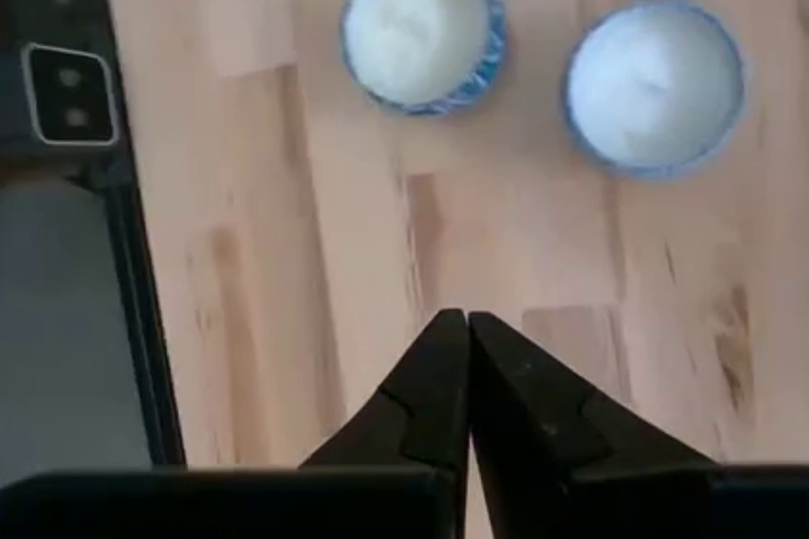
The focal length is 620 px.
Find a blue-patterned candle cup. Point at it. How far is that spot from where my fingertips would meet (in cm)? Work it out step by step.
Where the fingertips would meet: pixel (475, 333), depth ≈ 10.9 cm
Blue-patterned candle cup: pixel (708, 140), depth ≈ 21.3 cm
Ahead = object depth − fingertip depth = 21.3 − 10.9 = 10.4 cm
Right of the fingertips ≈ 9.1 cm
Down from the fingertips ≈ -4.9 cm
Straight-line distance = √(ahead² + right² + down²) = √(10.4² + 9.1² + (-4.9)²) = 14.7 cm
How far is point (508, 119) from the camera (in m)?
0.26
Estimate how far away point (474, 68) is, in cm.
22.5
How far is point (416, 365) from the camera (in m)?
0.08
